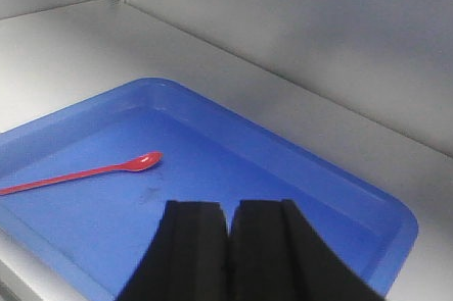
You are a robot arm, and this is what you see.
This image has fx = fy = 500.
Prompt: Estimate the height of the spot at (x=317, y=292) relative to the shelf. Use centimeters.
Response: It's 24.8 centimeters up.

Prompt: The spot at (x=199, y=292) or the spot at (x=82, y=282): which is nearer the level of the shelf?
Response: It's the spot at (x=82, y=282).

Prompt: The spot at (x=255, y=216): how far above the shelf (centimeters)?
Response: It's 23.4 centimeters up.

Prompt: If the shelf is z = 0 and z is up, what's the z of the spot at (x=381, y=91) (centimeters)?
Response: Its height is 3.7 centimeters.

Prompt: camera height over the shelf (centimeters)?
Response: It's 31.1 centimeters up.

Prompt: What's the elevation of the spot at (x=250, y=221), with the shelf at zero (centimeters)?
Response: It's 23.4 centimeters up.

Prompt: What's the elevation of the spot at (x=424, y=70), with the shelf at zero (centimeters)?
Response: It's 8.3 centimeters up.

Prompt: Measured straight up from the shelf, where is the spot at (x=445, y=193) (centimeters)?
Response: Its height is 0.0 centimeters.

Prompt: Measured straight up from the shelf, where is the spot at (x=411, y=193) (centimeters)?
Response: Its height is 0.0 centimeters.

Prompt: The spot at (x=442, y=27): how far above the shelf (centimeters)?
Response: It's 13.7 centimeters up.

